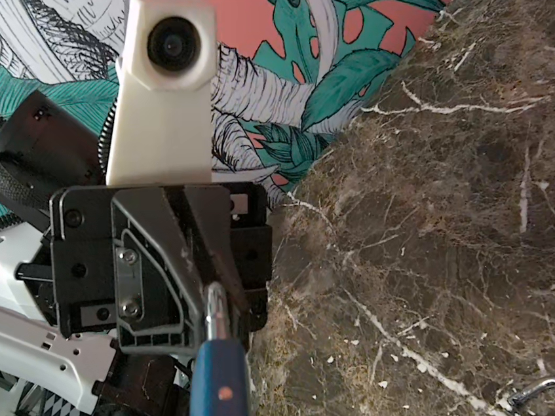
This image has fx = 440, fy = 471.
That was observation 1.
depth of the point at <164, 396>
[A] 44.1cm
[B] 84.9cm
[A]
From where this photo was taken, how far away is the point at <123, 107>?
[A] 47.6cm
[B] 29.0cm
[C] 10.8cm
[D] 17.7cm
[D]
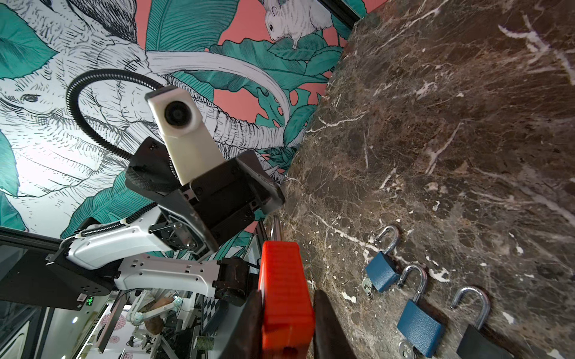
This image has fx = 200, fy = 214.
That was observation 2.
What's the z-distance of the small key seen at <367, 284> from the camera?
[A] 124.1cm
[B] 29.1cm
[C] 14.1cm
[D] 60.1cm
[B]
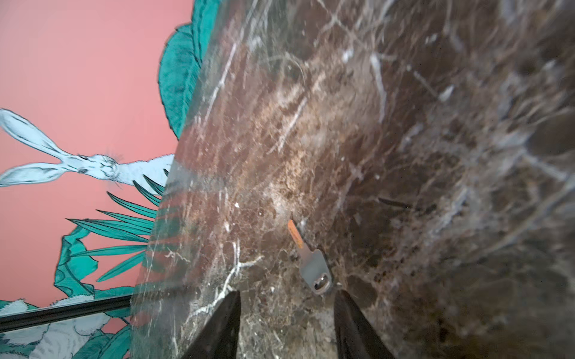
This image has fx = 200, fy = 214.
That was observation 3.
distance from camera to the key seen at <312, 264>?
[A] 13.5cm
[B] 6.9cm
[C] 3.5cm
[A]
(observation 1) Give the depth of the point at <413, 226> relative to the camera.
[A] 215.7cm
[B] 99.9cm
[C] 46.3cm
[C]
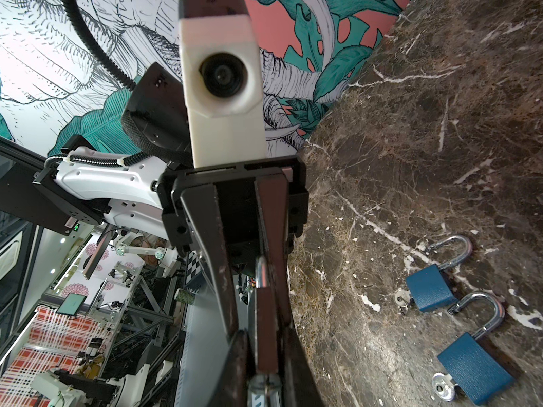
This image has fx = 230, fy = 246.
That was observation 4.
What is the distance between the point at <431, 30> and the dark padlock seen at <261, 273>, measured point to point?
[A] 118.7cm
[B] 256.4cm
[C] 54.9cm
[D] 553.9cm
[C]
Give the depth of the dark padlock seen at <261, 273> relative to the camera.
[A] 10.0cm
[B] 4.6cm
[A]
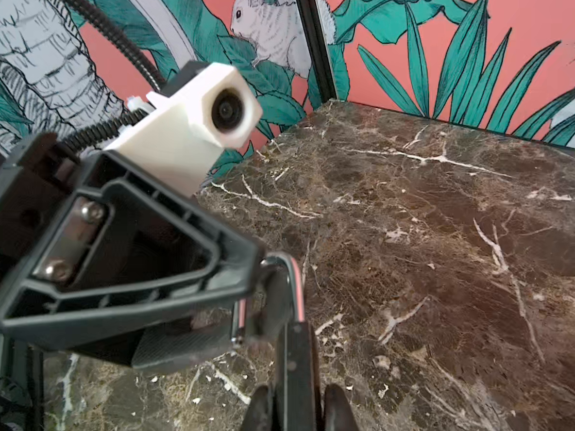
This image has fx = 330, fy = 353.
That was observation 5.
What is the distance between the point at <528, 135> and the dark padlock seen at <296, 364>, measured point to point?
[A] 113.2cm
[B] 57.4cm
[B]
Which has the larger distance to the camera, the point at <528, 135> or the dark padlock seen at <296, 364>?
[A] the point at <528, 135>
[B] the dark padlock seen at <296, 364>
[A]
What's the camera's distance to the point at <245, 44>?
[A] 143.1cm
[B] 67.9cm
[B]
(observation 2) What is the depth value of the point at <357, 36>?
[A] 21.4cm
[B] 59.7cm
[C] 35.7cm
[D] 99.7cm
[B]
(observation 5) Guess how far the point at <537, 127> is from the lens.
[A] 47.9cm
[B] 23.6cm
[A]
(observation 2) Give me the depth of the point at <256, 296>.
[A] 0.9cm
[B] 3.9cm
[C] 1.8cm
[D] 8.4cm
[D]
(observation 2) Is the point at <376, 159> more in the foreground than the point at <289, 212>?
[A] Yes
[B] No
[A]
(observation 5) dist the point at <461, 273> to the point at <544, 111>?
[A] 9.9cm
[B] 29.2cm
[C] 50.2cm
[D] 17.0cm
[B]
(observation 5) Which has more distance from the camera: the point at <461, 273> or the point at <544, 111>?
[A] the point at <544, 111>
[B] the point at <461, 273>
[A]
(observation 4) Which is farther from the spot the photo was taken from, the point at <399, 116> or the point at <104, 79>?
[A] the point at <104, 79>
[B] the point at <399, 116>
[A]
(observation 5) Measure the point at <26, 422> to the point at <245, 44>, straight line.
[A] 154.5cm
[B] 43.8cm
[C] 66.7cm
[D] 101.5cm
[C]
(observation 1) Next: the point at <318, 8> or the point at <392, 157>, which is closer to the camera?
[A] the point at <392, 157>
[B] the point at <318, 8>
[A]
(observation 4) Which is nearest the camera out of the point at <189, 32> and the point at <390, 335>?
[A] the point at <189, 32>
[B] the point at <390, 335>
[A]
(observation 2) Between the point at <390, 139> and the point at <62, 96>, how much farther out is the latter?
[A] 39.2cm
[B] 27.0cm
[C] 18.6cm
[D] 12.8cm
[C]
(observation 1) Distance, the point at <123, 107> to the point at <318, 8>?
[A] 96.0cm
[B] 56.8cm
[B]
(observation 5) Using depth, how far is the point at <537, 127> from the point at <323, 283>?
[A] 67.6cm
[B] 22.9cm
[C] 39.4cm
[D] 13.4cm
[C]
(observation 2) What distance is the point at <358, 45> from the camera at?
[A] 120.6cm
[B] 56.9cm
[B]
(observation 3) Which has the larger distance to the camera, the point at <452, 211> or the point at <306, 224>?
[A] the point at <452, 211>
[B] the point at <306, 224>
[B]
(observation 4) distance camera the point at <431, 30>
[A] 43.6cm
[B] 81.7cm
[A]
